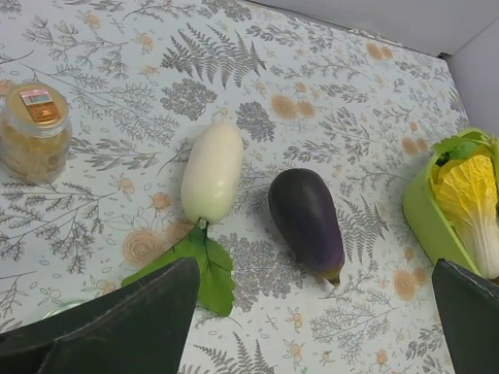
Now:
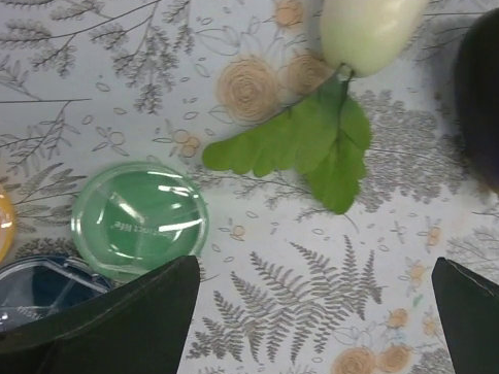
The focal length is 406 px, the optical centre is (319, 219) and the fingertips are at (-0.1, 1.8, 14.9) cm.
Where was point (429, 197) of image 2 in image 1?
[284, 293]
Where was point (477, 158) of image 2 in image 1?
[306, 260]
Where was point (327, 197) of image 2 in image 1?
[212, 304]
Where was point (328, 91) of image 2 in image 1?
[195, 234]
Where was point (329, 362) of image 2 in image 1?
out of view
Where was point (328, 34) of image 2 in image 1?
[187, 204]
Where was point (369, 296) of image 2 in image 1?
out of view
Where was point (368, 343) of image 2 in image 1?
out of view
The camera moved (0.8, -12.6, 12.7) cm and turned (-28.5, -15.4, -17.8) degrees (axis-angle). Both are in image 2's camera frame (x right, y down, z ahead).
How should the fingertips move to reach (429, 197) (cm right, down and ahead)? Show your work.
Match in image 1: (284, 293)
Lens distortion: small
With the camera's turn undone = (284, 293) rotated by (28.5, 15.4, 17.8) degrees = (406, 90)
Parallax in y = 90 - 197 = -107 px
Pixels from centre = 90 - 219 = -129 px
Depth = (focal length · move down - pixels from centre · move ahead) / parallax = (406 · (-12.6) - (-129) · 12.7) / (-107) = (-5115.6 - (-1638.3)) / (-107) = -3477.3 / (-107) = 32.5 cm
Right of the camera = (x - centre x) · depth / focal length = (429 - 319) · 32.5 / 406 = 8.8 cm
Down from the camera = (y - centre y) · depth / focal length = (197 - 219) · 32.5 / 406 = -1.8 cm
Offset = (right, down, depth) - fingertips = (8.8, -1.8, 32.5) - (-0.1, 1.8, 14.9) = (8.9, -3.6, 17.6) cm
Would closing now pinch that exact spot? no
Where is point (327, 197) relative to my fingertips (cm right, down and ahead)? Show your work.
Match in image 1: (212, 304)
Lens distortion: small
With the camera's turn undone = (212, 304) rotated by (28.5, 15.4, 17.8) degrees = (334, 80)
Parallax in y = 80 - 197 = -117 px
Pixels from centre = 80 - 219 = -139 px
Depth = (focal length · move down - pixels from centre · move ahead) / parallax = (406 · (-12.6) - (-139) · 12.7) / (-117) = (-5115.6 - (-1765.3)) / (-117) = -3350.3 / (-117) = 28.6 cm
Right of the camera = (x - centre x) · depth / focal length = (327 - 319) · 28.6 / 406 = 0.6 cm
Down from the camera = (y - centre y) · depth / focal length = (197 - 219) · 28.6 / 406 = -1.5 cm
Offset = (right, down, depth) - fingertips = (0.6, -1.5, 28.6) - (-0.1, 1.8, 14.9) = (0.7, -3.3, 13.7) cm
Would closing now pinch that exact spot? no
